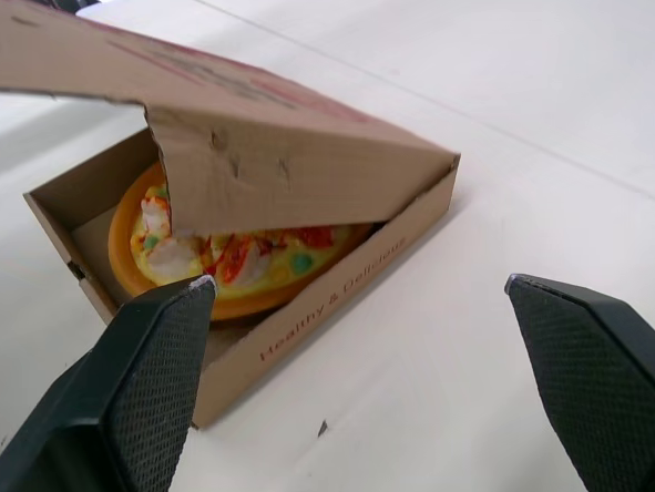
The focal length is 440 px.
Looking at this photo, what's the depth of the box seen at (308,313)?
0.213 metres
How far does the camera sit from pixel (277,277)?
0.221 metres
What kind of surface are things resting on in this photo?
They are resting on a plain white surface.
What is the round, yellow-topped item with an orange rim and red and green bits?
A pizza
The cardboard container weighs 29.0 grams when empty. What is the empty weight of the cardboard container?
29.0 grams
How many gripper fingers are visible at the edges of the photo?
Two
